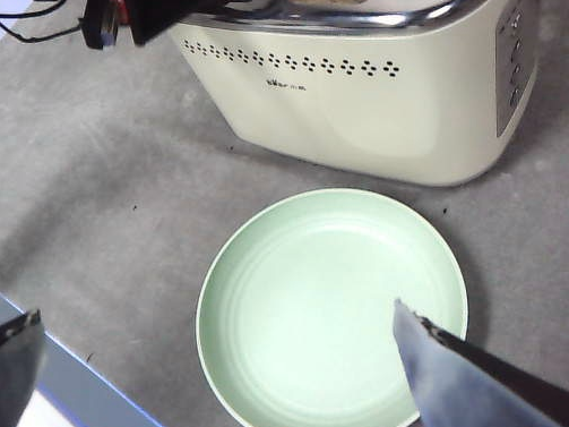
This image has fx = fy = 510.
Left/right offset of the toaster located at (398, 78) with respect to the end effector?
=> About 103 millimetres to the right.
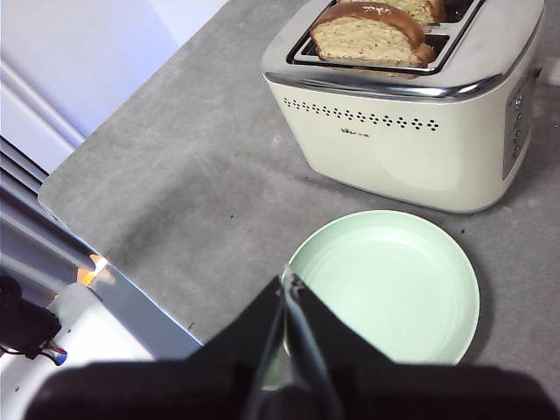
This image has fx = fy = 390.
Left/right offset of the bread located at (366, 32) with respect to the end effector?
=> About 67 millimetres to the right.
